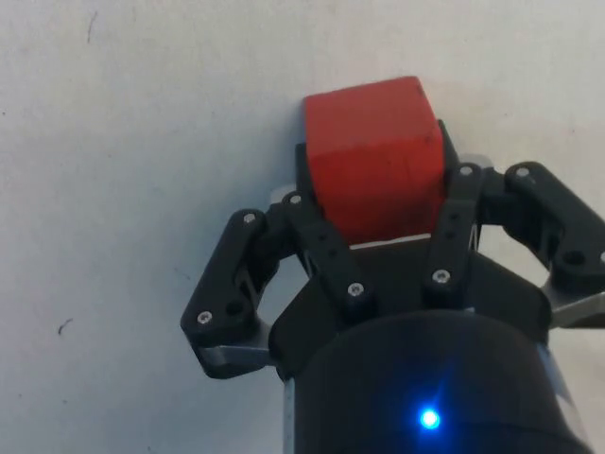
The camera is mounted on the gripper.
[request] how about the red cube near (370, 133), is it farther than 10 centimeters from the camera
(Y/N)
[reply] Y
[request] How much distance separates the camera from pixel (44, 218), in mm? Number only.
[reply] 279
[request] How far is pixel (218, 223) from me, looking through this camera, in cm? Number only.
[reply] 28.7
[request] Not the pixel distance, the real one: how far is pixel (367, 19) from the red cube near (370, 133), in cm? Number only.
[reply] 5.6
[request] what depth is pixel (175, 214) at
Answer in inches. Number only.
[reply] 11.1
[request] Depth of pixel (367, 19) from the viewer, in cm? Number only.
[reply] 23.1
